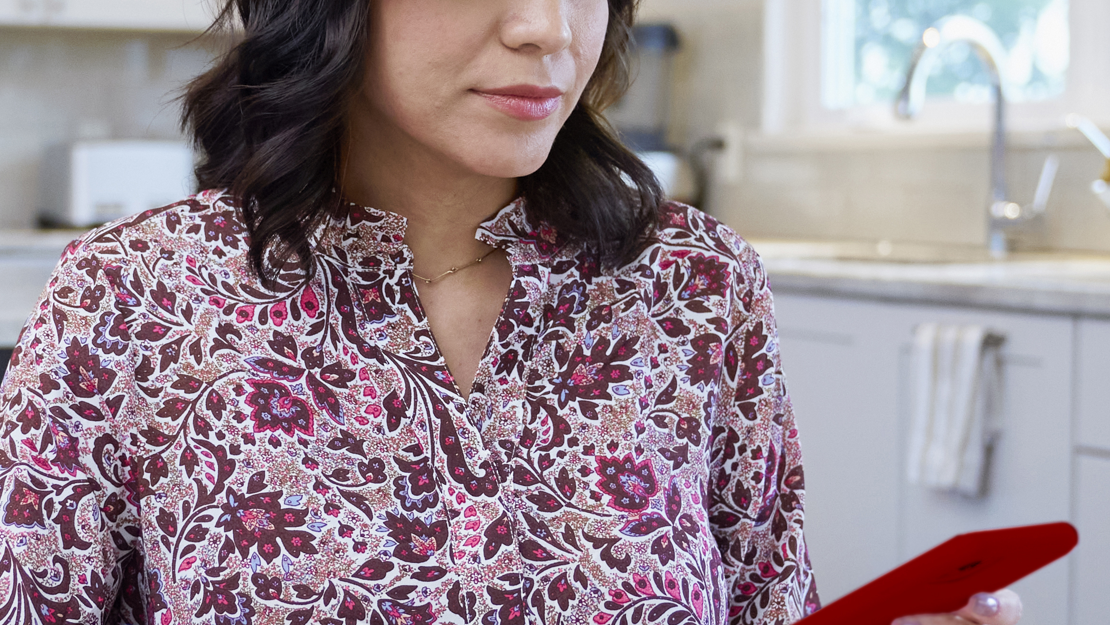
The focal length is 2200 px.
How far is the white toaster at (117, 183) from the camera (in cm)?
460.9
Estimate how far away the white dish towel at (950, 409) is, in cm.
297.7
